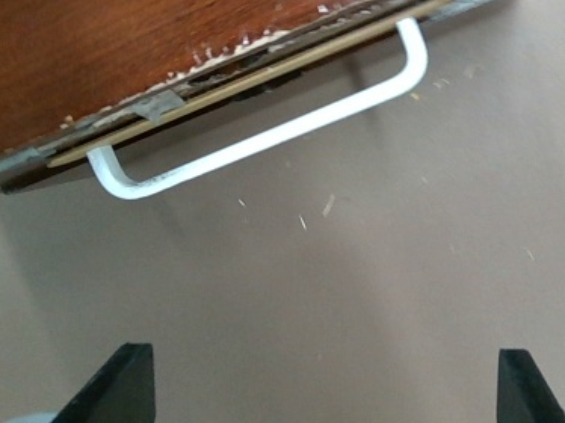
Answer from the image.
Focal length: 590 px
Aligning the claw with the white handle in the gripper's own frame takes 110 millimetres to the left and 37 millimetres up.
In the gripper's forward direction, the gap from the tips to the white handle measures 115 millimetres.
